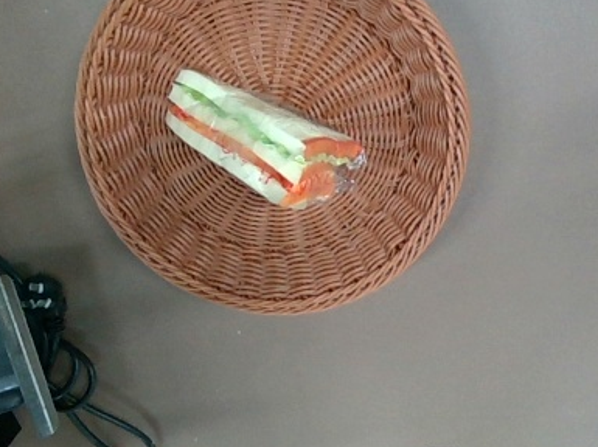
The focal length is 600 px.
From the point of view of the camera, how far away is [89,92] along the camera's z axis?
449mm

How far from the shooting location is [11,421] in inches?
23.68

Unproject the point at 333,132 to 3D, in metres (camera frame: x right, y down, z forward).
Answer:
(0.025, -0.066, 0.437)

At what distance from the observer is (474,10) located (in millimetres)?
460

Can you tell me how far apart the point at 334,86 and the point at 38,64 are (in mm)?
241

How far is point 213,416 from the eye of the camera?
61.1 centimetres

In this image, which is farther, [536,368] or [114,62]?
[536,368]

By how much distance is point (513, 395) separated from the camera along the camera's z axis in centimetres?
58.0

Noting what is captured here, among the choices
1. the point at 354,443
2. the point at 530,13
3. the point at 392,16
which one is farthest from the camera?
the point at 354,443

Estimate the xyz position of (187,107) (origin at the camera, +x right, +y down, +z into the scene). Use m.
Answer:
(-0.082, -0.085, 0.451)

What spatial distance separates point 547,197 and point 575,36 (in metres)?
0.134

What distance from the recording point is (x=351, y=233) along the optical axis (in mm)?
516

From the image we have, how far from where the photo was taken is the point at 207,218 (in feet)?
1.720

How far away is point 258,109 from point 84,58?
135mm

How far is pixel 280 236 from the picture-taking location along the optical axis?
526 millimetres

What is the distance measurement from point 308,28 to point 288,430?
0.390m

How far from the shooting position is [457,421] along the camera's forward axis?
59.5 cm

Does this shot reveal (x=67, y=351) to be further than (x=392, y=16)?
Yes

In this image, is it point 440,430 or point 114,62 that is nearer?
point 114,62

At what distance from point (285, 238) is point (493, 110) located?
0.673ft

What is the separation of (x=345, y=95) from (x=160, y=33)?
0.488ft

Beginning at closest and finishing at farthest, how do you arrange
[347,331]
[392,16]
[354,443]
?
1. [392,16]
2. [347,331]
3. [354,443]

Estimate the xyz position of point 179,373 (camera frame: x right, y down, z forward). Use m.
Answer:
(-0.115, 0.146, 0.596)
